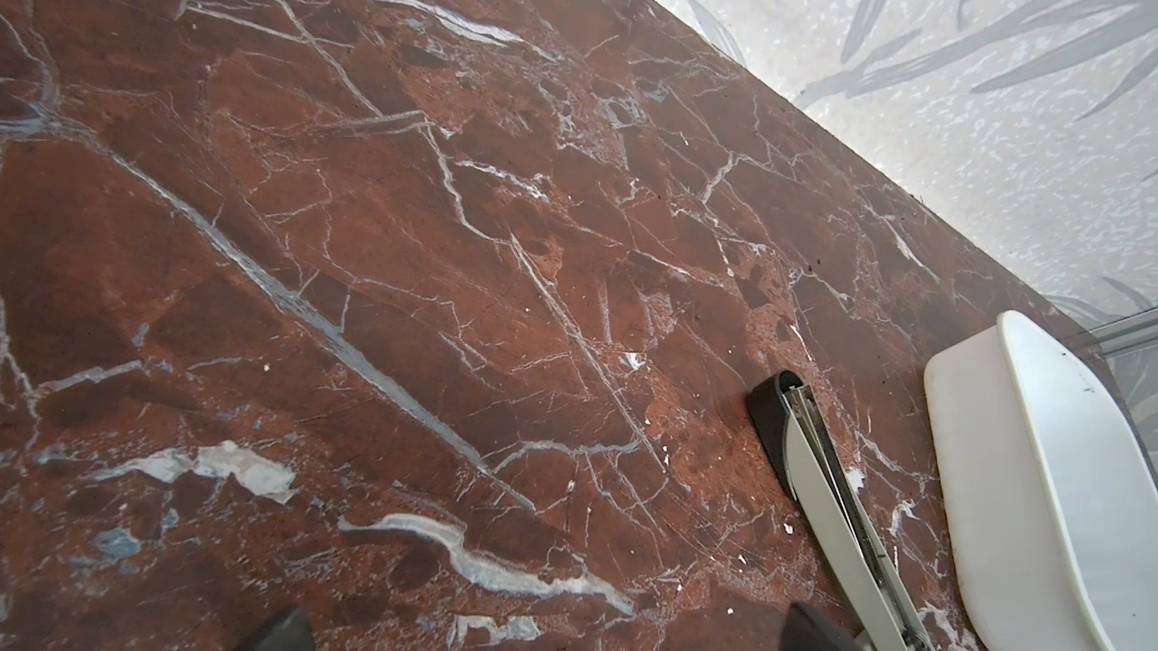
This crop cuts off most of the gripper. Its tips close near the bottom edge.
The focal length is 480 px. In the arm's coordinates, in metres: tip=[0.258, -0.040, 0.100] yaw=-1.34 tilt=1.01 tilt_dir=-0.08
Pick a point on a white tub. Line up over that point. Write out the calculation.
White tub: pixel (1086, 611)
Where the gripper would land: (423, 629)
Gap right in the image ~ 0.332 m
Gap up in the image ~ 0.003 m
Image right, in the arm's axes = (cos(yaw), sin(yaw)) = (cos(-1.34), sin(-1.34)) = (0.229, -0.973)
Image up, in the arm's axes = (-sin(yaw), cos(yaw)) = (0.973, 0.229)
Move = gap right * image right + gap up * image up = 0.332 * (0.229, -0.973) + 0.003 * (0.973, 0.229) = (0.079, -0.322) m
Target = tip + move = (0.258, -0.040) + (0.079, -0.322) = (0.337, -0.362) m
Length of the move = sqrt(0.079**2 + (-0.322)**2) = 0.332 m
Lined up already (within 0.02 m)? 0.332 >= 0.02, so no
